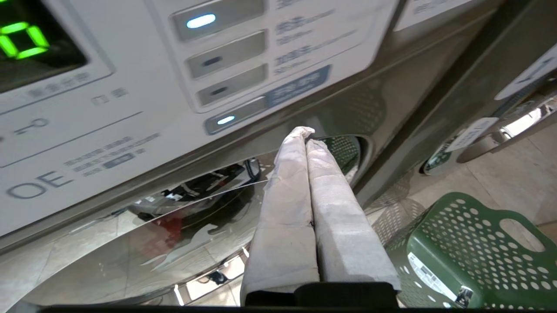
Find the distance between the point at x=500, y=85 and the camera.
0.328 m
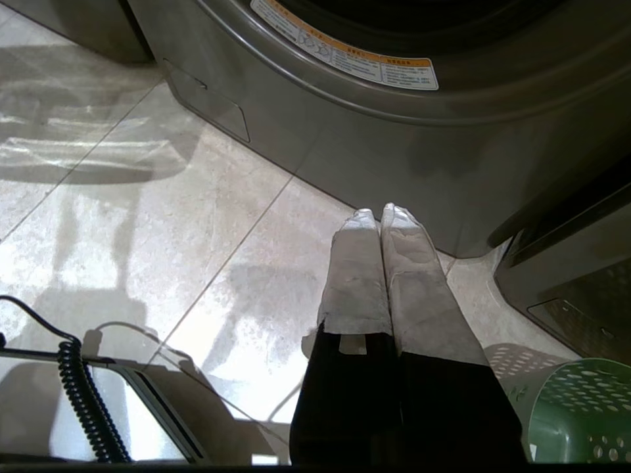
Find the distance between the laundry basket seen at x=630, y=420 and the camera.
0.539 m
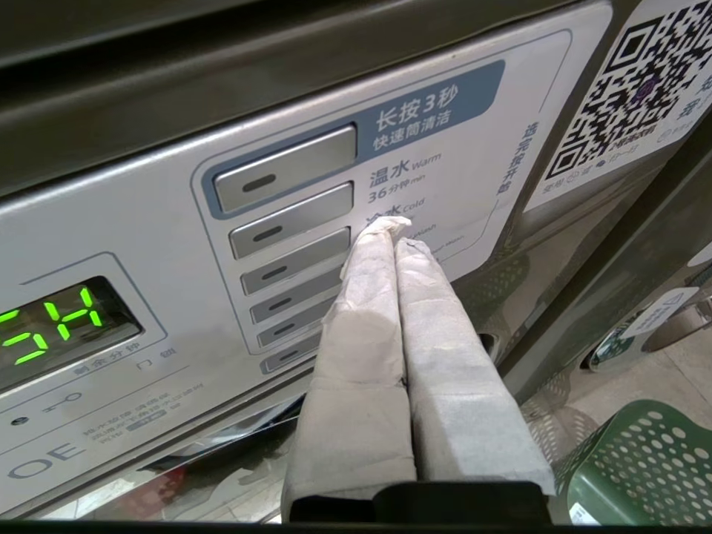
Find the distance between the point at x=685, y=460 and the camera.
0.770 m
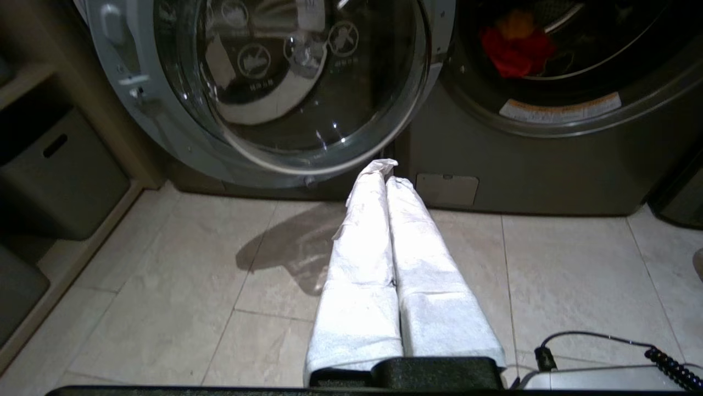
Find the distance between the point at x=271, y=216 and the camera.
1.103 m
